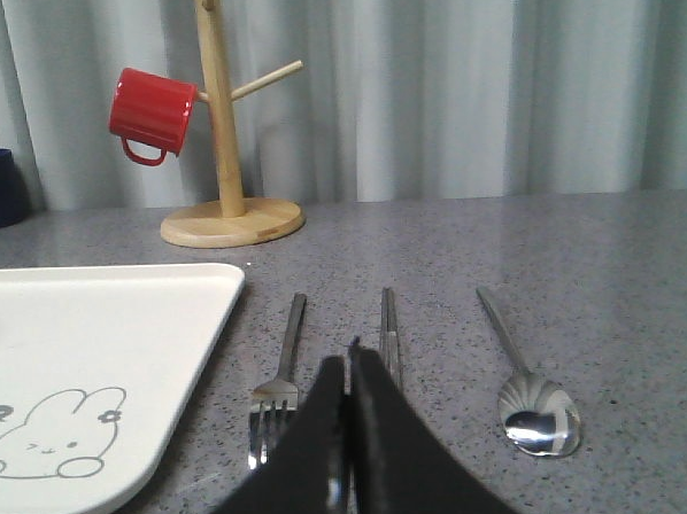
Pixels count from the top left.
Question: the depth at the spot at pixel 238,473?
Options: 144 millimetres | 258 millimetres
Answer: 258 millimetres

Question: The spot at pixel 114,4 is how far from the camera?
Options: 620 millimetres | 1069 millimetres | 360 millimetres | 209 millimetres
Answer: 620 millimetres

Question: How far from the spot at pixel 17,266 is the spot at pixel 437,185?
Options: 453 millimetres | 660 millimetres | 1400 millimetres | 961 millimetres
Answer: 453 millimetres

